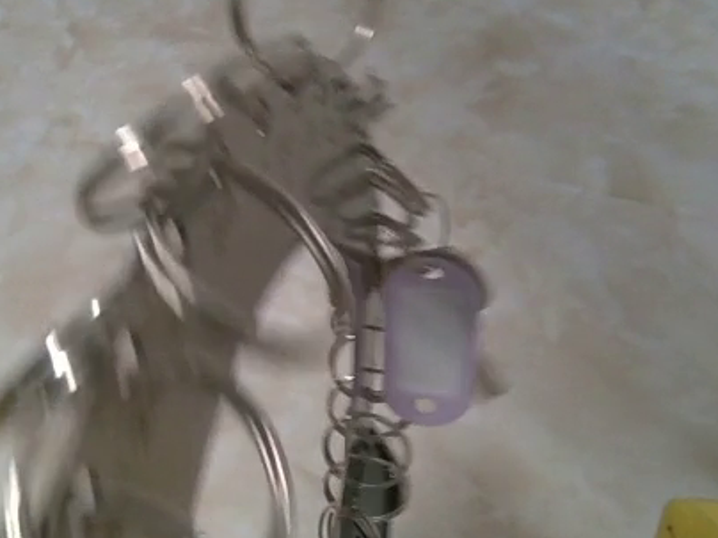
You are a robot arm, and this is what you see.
quick check: point <45, 293> or point <404, 524> closer to cam? Answer in a sentence.
Answer: Point <404, 524> is nearer the lens.
Give the depth of point <329, 432> relative to the camera. (in mm) Answer in a sentence.
Answer: I'd estimate 261 millimetres.
Compare the depth of point <468, 228> and point <50, 41>; which is closer to the camera? Answer in a sentence.
Answer: It looks like point <468, 228> is nearer.
I need to know: is point <594, 233> over 180 millimetres from the camera?
Answer: yes
What is the distance between the camera and point <640, 311>? (in mm) Answer in a sentence.
Answer: It's 305 millimetres away.
